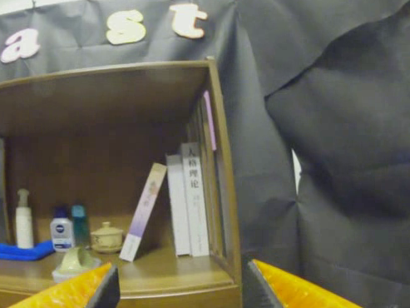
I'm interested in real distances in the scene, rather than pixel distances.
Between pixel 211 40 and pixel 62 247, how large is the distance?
1.254 m

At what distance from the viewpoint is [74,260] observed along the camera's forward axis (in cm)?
35.8

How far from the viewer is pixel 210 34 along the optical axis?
1297mm

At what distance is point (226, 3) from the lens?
1395 millimetres

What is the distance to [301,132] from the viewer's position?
0.940 m

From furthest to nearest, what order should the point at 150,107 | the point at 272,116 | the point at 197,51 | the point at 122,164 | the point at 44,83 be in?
1. the point at 197,51
2. the point at 272,116
3. the point at 122,164
4. the point at 150,107
5. the point at 44,83

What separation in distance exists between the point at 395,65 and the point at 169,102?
1.912ft

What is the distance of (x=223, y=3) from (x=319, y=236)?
1512 millimetres

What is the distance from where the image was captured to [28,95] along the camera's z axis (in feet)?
1.344

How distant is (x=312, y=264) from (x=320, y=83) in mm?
721

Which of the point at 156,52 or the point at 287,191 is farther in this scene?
the point at 156,52

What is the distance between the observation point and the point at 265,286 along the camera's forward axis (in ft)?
0.380

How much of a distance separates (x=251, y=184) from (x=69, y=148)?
69.7cm

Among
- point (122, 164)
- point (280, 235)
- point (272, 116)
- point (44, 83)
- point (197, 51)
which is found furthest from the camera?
point (197, 51)

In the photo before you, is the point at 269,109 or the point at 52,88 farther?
the point at 269,109

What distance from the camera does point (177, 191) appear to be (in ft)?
1.785

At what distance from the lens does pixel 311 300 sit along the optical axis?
0.094 meters

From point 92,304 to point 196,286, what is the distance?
11.68 inches

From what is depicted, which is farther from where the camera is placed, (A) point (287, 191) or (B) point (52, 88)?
(A) point (287, 191)

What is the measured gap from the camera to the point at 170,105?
0.588 meters

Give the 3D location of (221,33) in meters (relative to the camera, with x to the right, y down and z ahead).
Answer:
(0.095, -0.727, 1.282)

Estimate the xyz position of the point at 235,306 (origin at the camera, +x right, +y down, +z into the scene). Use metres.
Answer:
(0.050, 0.251, 0.327)

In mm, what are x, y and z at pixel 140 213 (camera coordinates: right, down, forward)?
(-131, 139, 521)
